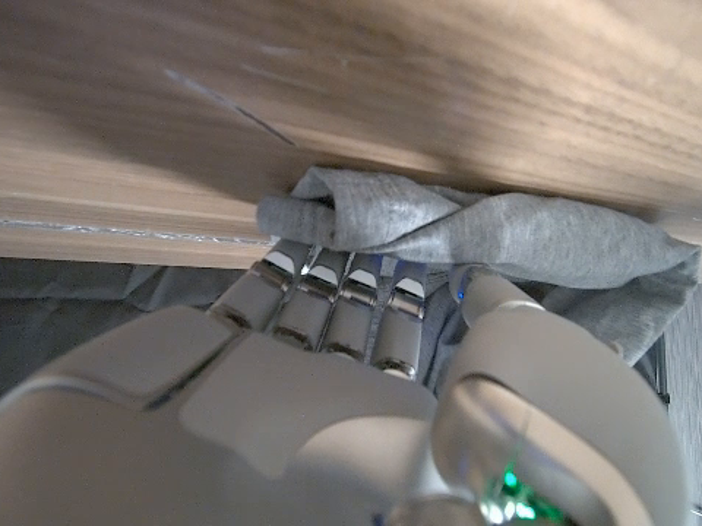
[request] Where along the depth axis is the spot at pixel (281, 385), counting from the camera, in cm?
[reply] approx. 6.4 cm
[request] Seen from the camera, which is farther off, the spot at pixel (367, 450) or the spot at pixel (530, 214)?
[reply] the spot at pixel (530, 214)
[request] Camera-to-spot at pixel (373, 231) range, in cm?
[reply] approx. 10.5 cm
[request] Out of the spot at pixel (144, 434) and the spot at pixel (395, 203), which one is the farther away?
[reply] the spot at pixel (395, 203)
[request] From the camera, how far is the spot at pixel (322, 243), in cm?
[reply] approx. 11.2 cm
